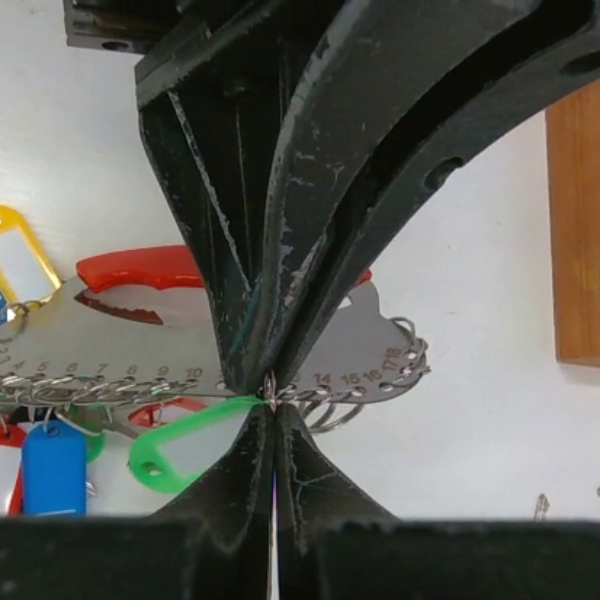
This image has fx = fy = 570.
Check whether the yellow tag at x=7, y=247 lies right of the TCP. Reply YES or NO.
NO
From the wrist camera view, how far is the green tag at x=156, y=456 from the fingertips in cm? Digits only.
3.4
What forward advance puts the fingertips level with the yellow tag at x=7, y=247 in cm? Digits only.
8.8
